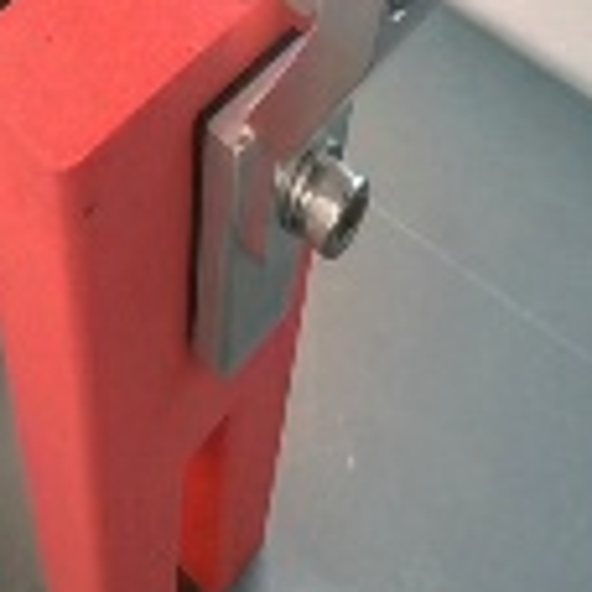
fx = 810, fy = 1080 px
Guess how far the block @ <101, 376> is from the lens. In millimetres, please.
125 millimetres
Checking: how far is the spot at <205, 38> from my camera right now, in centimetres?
11 centimetres
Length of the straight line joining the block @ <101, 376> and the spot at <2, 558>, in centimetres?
12 centimetres
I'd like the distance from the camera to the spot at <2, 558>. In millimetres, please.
225 millimetres
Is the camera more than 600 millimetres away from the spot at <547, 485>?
Nope
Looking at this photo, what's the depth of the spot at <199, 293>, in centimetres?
13 centimetres
